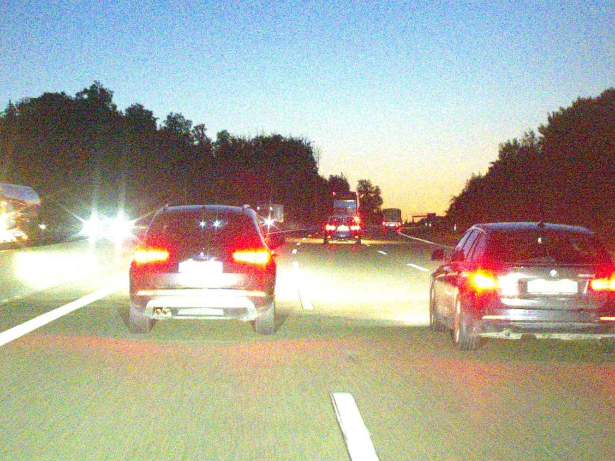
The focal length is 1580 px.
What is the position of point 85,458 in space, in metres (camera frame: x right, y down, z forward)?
(-1.37, 1.39, 9.68)

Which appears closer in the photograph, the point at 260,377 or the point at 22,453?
the point at 22,453

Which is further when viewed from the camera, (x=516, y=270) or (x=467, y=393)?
(x=516, y=270)

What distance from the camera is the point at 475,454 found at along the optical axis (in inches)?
399

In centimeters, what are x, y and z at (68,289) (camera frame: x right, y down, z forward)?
(-434, 107, 2865)

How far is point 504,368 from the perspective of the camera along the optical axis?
1552cm

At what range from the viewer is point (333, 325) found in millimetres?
20715

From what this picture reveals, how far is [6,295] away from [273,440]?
14.6 metres

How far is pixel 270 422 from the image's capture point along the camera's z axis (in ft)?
37.7

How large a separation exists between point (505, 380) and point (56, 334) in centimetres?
653

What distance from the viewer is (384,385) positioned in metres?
14.0

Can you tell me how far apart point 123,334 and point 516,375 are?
5.73 meters

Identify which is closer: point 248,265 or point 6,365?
point 6,365

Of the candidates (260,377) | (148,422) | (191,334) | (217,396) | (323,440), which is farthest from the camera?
(191,334)

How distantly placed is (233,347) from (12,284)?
8.81 m

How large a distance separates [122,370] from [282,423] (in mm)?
3807

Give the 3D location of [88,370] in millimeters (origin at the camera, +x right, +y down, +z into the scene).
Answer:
(-2050, 1307, 14769)

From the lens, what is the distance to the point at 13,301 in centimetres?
2470

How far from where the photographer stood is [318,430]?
11.0 metres

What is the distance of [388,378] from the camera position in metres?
14.5

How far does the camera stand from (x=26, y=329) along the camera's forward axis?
19.5 meters

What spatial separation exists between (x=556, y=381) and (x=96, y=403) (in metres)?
4.44

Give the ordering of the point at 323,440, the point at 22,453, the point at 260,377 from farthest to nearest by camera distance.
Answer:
the point at 260,377 > the point at 323,440 > the point at 22,453
